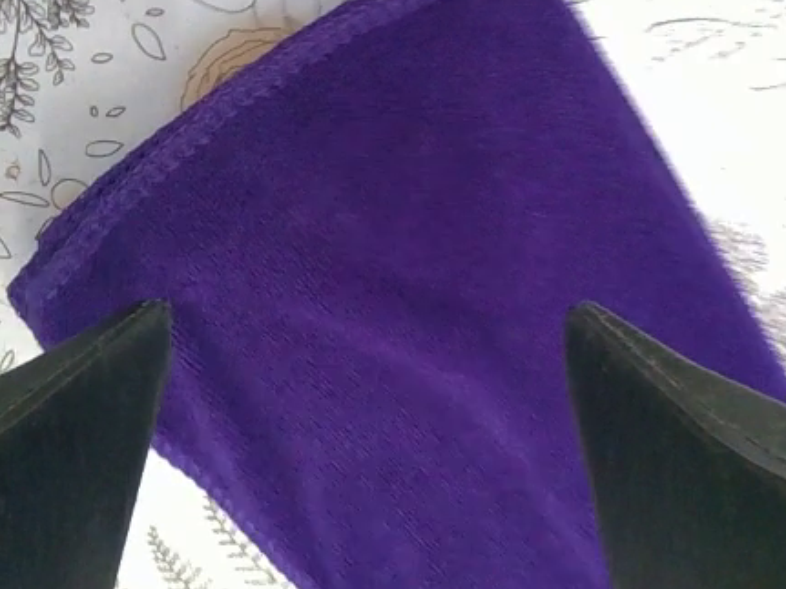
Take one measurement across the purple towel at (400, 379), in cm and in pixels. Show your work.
Actual size ≈ 15.1 cm
Opposite edges: (228, 511), (670, 173)
Size in the image = √((670 − 228)² + (511 − 173)²) = 556 px
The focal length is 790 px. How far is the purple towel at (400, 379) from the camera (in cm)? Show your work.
Distance from the camera = focal length × actual size / size in the image = 790 × 15.1 / 556 = 21.5 cm
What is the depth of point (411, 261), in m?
0.204
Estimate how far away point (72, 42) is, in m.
0.179
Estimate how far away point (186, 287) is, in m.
0.197
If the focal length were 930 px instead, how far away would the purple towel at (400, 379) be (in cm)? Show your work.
Distance from the camera = focal length × actual size / size in the image = 930 × 15.1 / 556 = 25.3 cm
